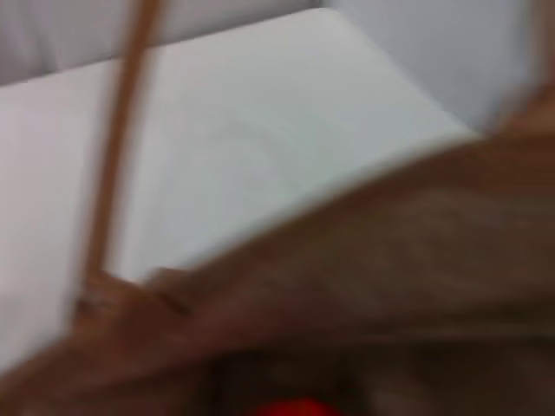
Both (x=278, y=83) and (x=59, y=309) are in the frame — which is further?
(x=278, y=83)

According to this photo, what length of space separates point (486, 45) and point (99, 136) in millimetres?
409

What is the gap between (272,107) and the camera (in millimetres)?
617

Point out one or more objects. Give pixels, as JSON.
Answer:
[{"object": "handle", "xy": [116, 148]}, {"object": "orange", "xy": [290, 407]}]

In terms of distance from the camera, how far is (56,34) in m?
0.679

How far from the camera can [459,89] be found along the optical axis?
55.9 centimetres

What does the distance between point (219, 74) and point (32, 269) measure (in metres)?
0.338

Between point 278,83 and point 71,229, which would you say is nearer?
point 71,229

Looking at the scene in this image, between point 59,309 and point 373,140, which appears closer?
point 59,309

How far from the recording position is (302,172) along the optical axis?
0.533 meters

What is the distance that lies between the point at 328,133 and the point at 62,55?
379mm

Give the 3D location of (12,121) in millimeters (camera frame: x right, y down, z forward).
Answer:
(-309, -100, 606)

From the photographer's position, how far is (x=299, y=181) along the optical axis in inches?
20.61

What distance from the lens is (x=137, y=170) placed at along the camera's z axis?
0.542 meters

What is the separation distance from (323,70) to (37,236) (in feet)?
1.276

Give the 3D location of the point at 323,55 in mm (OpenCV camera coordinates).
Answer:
(52, -204, 697)

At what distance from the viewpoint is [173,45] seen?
0.726m

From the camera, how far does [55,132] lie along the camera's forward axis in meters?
0.589
